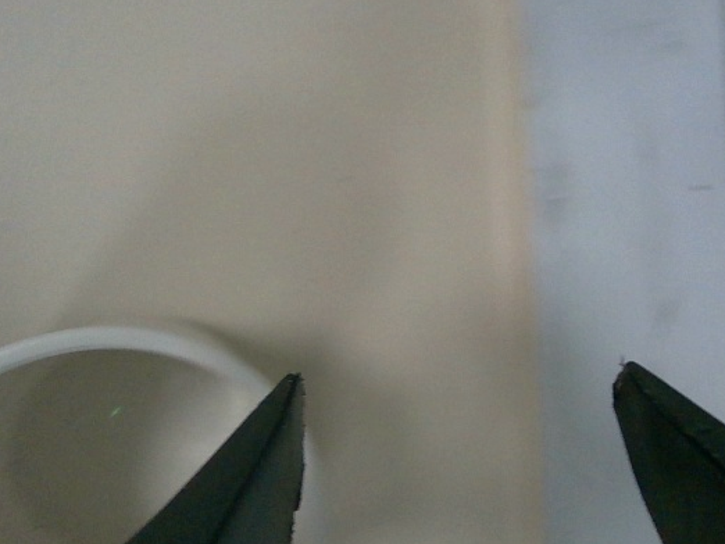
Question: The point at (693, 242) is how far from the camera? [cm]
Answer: 29.7 centimetres

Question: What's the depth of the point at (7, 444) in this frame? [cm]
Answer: 18.9 centimetres

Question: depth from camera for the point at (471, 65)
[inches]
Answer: 10.2 inches

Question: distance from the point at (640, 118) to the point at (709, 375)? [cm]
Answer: 14.7 centimetres

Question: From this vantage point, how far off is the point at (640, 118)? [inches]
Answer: 11.4 inches

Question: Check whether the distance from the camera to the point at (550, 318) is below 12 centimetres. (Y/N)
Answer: N

